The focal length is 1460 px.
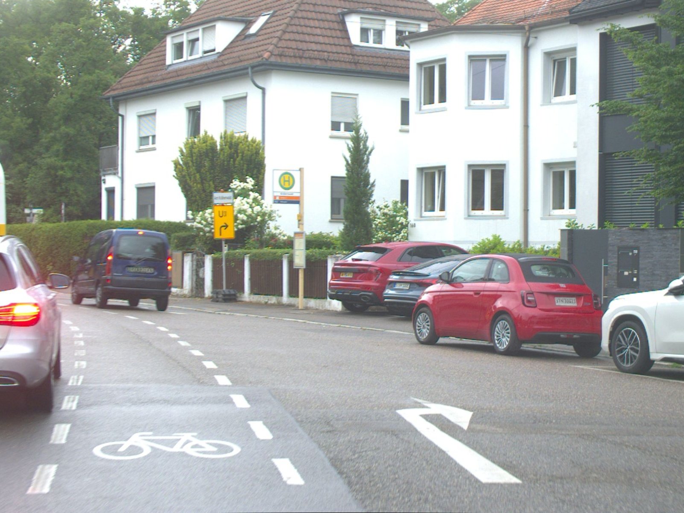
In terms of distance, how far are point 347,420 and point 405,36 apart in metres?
41.9

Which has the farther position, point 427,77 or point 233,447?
point 427,77

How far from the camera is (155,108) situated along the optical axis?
2286 inches

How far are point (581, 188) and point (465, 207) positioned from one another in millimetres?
3400

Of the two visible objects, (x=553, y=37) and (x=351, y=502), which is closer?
(x=351, y=502)

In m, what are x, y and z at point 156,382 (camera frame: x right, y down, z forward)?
(-1.74, 1.17, 13.74)

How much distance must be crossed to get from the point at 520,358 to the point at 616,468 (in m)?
9.54

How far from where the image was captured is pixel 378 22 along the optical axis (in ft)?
171

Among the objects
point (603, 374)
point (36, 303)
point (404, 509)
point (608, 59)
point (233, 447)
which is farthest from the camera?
point (608, 59)

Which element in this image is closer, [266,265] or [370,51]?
[266,265]

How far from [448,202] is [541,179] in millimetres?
2943

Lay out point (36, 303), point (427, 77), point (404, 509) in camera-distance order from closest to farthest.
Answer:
point (404, 509), point (36, 303), point (427, 77)

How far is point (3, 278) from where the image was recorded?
1108 centimetres

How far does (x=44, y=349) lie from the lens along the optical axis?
1096 cm

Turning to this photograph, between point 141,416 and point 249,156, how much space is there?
103ft

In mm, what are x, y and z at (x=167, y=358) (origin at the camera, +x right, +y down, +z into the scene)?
(-1964, 1147, 16531)

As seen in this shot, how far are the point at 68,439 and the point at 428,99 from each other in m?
33.4

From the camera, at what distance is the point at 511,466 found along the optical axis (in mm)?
9153

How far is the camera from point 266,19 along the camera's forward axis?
52541mm

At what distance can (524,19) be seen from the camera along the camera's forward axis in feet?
133

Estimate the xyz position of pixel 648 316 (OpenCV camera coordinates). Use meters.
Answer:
(3.94, 0.77, 18.84)

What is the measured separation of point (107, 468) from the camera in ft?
29.1

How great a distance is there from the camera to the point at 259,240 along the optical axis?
1594 inches
